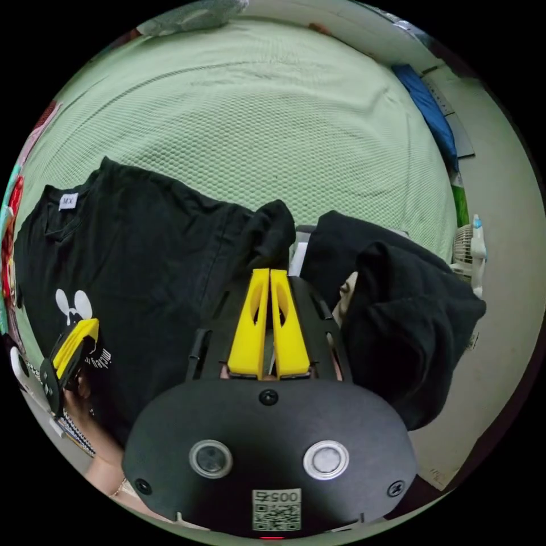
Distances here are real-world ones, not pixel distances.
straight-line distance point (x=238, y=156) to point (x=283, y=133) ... 8.7 centimeters.
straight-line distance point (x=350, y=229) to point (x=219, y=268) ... 16.0 centimeters.
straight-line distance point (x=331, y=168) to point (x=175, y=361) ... 39.9 centimeters.
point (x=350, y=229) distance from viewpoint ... 15.6 centimeters.
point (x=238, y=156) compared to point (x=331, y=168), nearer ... Point (x=238, y=156).
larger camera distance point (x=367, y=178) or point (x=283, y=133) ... Point (x=367, y=178).
